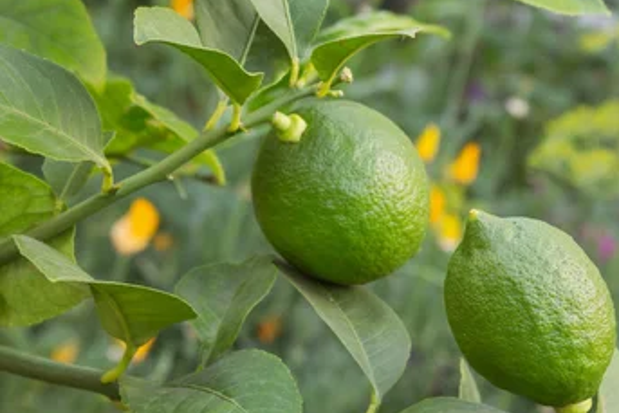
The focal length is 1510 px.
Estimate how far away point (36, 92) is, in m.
0.409
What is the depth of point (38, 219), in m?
0.436
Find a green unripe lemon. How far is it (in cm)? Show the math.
Location: (529, 309)
Endpoints: (470, 213), (589, 397)
Span in pixels = sqrt((589 - 470)**2 + (397 - 213)**2) = 219 px
Actual span ~ 6.3 cm
Distance from the camera = focal length * actual span / span in pixels = 1510 * 6.3 / 219 = 43.4 cm
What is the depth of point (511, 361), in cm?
43.3
